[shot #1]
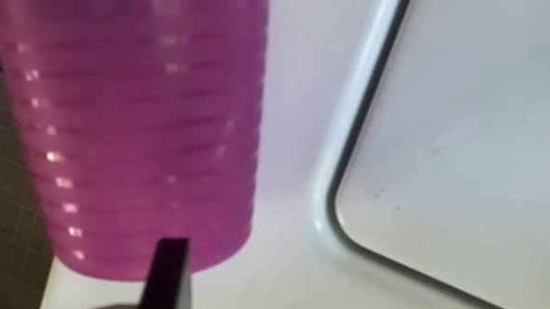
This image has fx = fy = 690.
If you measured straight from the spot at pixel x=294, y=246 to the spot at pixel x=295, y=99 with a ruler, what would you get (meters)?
Around 0.046 m.
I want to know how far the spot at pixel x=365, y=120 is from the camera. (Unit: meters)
Roughly 0.207 m from the viewpoint.
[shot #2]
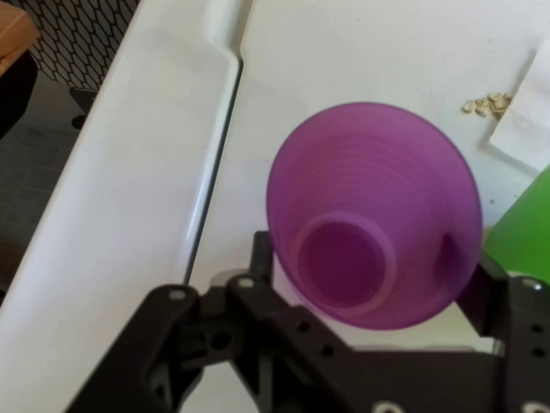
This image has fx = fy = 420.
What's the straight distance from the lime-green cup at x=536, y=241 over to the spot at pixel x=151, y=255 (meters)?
Estimated: 0.175 m.
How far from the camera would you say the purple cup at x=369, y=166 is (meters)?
Estimated at 0.175 m.
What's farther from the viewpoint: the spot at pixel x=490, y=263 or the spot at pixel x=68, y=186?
The spot at pixel x=68, y=186 is more distant.
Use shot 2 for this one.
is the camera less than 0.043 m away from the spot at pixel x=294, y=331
nope
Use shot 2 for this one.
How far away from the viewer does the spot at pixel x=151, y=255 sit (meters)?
Looks like 0.219 m.
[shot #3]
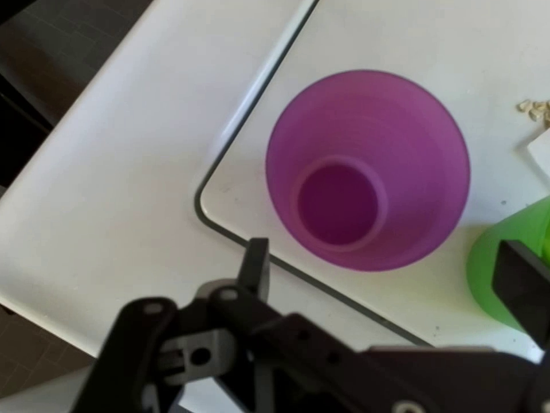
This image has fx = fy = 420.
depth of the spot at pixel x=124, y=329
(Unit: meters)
Depth: 0.102 m.
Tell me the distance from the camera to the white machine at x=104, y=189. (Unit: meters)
That's 0.231 m.
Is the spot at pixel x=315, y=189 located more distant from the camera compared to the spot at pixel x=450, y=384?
yep
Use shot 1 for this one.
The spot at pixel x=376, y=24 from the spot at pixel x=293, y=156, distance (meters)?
About 0.046 m.
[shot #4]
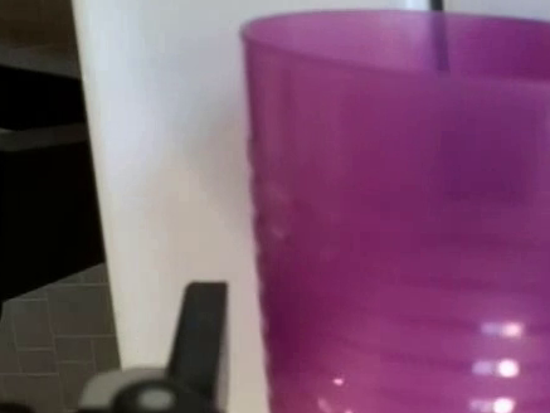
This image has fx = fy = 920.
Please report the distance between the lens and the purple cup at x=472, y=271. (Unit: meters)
The purple cup at x=472, y=271 sits about 0.133 m away.
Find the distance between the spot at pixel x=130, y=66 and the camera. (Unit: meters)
Around 0.213 m.
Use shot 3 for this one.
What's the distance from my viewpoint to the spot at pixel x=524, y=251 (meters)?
The depth is 0.139 m.
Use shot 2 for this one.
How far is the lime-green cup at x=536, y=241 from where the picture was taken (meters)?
The depth is 0.159 m.
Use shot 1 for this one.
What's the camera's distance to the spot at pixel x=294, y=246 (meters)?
Looks like 0.214 m.
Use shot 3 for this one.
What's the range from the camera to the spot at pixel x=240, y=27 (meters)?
Around 0.258 m.
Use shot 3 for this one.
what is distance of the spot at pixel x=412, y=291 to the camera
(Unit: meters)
Close to 0.225 m.
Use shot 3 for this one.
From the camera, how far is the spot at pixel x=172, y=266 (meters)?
The spot at pixel x=172, y=266 sits about 0.223 m away.
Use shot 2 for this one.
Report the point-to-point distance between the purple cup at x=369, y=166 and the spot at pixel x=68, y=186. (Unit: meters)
They're about 0.165 m apart.
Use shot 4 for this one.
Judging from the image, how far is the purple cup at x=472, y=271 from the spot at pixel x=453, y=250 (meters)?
Best guess: 0.004 m.
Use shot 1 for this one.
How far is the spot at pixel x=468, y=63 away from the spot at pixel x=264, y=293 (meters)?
Estimated: 0.093 m.
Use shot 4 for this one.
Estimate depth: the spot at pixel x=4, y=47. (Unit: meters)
I'd say 1.271 m.
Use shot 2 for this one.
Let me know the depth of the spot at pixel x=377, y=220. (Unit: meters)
I'd estimate 0.195 m.
